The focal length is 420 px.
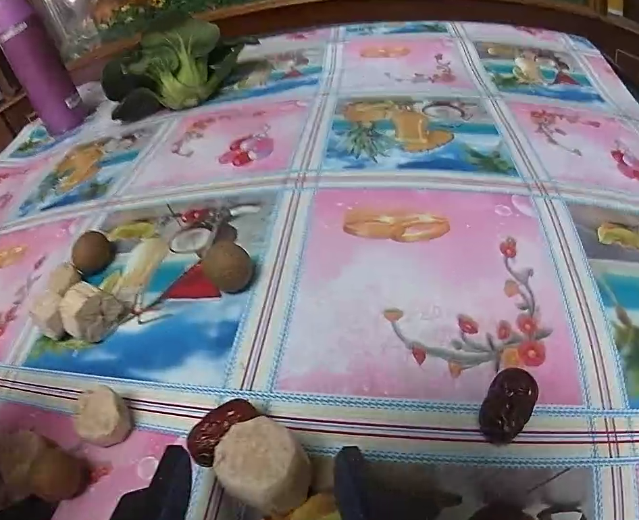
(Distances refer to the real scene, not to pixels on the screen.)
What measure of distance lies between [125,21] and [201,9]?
0.851ft

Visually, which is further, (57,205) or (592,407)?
(57,205)

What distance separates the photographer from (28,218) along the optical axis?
0.298 m

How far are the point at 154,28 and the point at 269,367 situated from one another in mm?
358

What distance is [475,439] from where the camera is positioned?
4.98 inches

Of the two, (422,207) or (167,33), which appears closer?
(422,207)

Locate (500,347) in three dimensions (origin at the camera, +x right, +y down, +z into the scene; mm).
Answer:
(73, 31, 152)

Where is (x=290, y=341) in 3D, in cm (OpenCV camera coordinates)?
(-1.2, 3.3, 16.7)

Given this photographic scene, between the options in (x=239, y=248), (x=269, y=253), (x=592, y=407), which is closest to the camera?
(x=592, y=407)

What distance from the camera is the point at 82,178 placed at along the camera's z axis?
0.325 m

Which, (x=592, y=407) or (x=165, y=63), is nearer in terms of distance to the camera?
(x=592, y=407)

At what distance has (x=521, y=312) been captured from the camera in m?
0.162

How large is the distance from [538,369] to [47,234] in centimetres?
32.2

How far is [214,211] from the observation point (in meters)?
0.240

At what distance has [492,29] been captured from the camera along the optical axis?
42.8 cm

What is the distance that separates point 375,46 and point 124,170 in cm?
30.0

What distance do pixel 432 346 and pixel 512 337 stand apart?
0.114 ft

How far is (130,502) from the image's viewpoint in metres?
0.076

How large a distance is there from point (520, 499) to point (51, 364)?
217mm

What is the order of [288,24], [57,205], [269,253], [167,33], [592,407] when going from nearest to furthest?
1. [592,407]
2. [269,253]
3. [57,205]
4. [167,33]
5. [288,24]

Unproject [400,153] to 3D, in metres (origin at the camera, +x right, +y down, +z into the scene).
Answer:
(0.053, -0.070, 0.260)

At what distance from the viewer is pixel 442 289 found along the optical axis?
0.579 feet

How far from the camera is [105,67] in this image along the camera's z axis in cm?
33.0
